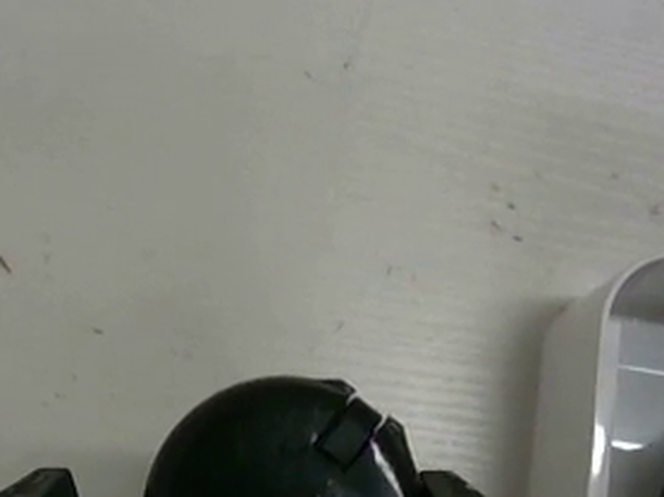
The surface at column 626, row 273 lies at roughly 21cm from the camera.
The surface at column 555, row 273 has a depth from the camera of 25cm.
The surface at column 3, row 197 lies at roughly 24cm from the camera.
